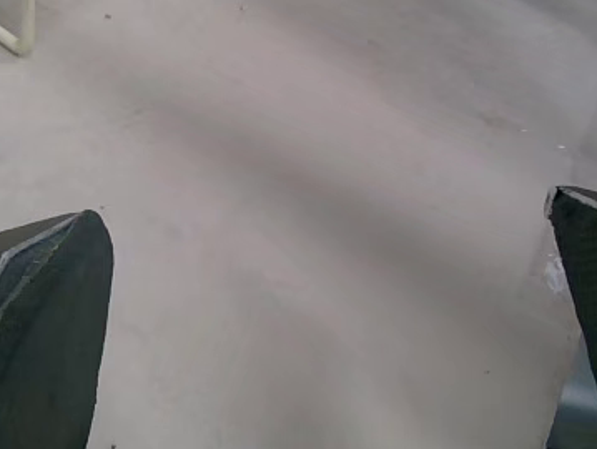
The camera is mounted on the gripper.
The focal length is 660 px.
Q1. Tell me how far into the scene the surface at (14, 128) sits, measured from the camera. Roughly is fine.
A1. 165 millimetres from the camera.

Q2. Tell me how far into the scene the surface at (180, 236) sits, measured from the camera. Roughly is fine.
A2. 160 millimetres from the camera.

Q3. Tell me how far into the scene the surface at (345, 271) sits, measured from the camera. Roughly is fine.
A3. 170 millimetres from the camera.

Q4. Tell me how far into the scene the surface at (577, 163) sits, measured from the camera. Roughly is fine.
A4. 235 millimetres from the camera.

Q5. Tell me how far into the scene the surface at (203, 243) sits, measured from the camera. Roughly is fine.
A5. 161 millimetres from the camera.

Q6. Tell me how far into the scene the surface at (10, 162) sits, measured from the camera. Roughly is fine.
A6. 158 millimetres from the camera.

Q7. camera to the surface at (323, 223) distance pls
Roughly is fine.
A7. Depth: 178 millimetres.

